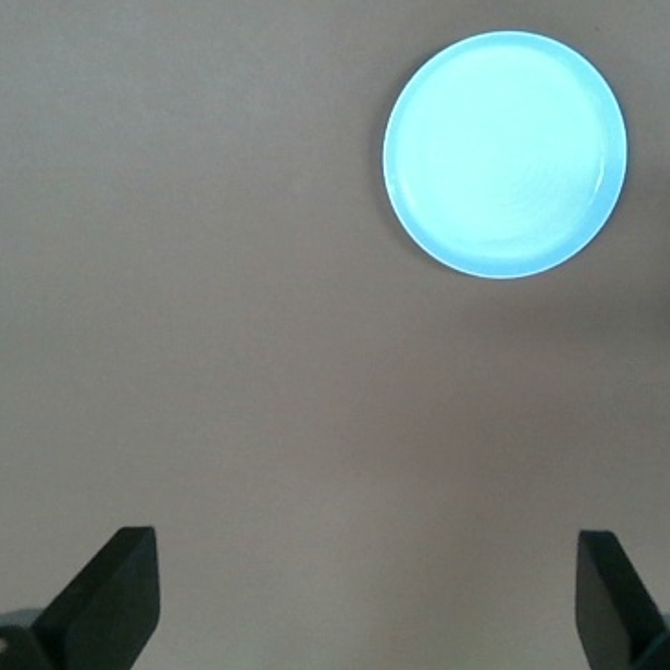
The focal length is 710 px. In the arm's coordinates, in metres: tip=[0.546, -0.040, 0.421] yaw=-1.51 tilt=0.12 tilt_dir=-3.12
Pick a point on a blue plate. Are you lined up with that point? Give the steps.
Blue plate: pixel (505, 133)
Where the gripper would land: (400, 268)
Offset right in the picture ≈ 0.084 m
Offset up in the picture ≈ 0.106 m
Picture right, in the arm's axes = (cos(yaw), sin(yaw)) = (cos(-1.51), sin(-1.51)) = (0.061, -0.998)
Picture up, in the arm's axes = (-sin(yaw), cos(yaw)) = (0.998, 0.061)
Move = offset right × picture right + offset up × picture up = 0.084 × (0.061, -0.998) + 0.106 × (0.998, 0.061) = (0.111, -0.077) m
Target = tip + move = (0.546, -0.040) + (0.111, -0.077) = (0.657, -0.117) m
Length of the move = √(0.111² + (-0.077)²) = 0.135 m
Lined up (within 0.02 m)? 0.135 ≥ 0.02, so no
